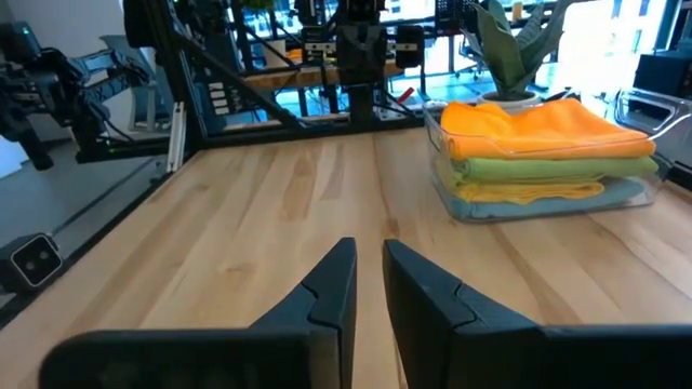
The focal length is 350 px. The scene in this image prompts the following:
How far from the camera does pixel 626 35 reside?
371.4cm

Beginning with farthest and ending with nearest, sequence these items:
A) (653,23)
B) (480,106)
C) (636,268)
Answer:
(653,23) > (480,106) > (636,268)

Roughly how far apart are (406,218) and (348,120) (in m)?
0.39

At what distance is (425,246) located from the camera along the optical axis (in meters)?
0.37

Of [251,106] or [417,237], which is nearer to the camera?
[417,237]

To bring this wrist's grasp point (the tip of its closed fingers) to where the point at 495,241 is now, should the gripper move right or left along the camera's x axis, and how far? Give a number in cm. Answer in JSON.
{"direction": "right", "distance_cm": 14.5}

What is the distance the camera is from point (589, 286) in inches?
11.52

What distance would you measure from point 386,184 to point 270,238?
0.611 feet

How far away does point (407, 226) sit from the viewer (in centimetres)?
40.5

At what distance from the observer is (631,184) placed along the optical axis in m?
0.38

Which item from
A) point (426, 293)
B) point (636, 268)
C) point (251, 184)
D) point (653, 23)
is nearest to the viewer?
point (426, 293)

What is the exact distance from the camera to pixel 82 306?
0.34 m

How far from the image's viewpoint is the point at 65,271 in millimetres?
396

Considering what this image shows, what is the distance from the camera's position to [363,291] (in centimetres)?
31.8

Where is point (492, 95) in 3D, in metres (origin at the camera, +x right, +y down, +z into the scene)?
(0.252, -0.171, 0.599)

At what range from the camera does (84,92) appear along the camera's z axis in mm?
715

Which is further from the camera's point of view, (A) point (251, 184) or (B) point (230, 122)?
(B) point (230, 122)

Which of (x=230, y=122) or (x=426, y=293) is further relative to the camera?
(x=230, y=122)

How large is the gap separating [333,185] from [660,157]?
15.30 inches

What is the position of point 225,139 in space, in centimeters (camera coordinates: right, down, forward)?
(-25.7, -11.9, 75.1)

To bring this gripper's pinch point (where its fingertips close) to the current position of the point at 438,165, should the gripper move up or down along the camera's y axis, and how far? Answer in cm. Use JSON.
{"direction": "up", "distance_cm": 5.6}

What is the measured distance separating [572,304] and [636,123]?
0.28 m

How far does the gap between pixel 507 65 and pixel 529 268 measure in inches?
14.08

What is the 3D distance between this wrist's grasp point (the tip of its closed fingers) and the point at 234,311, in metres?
0.25

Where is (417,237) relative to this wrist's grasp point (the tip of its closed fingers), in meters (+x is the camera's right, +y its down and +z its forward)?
(0.068, 0.027, 0.274)

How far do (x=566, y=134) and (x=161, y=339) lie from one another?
0.46 meters

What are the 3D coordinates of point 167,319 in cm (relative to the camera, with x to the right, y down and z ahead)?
(-16.0, 11.1, 31.3)
